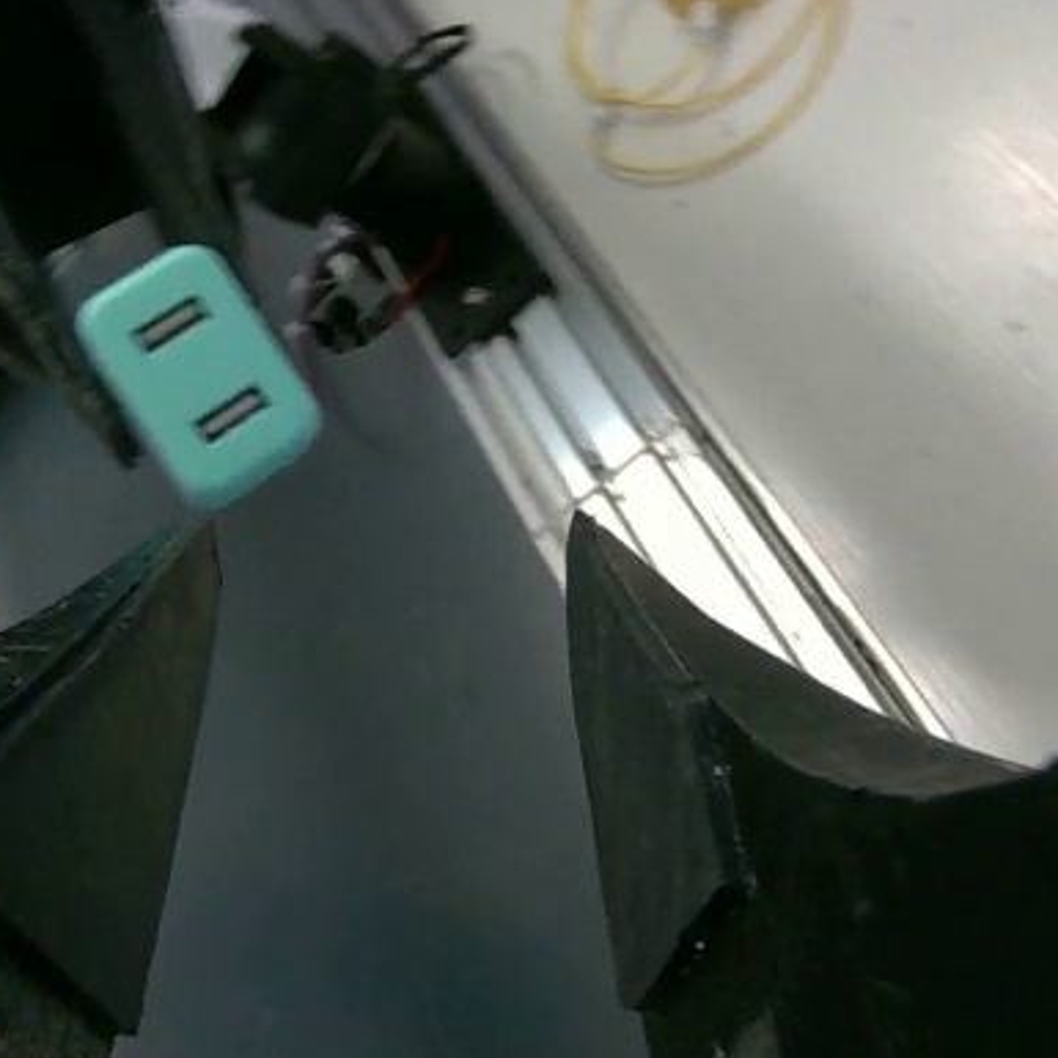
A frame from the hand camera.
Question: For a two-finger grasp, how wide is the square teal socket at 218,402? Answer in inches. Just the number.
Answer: 1.0

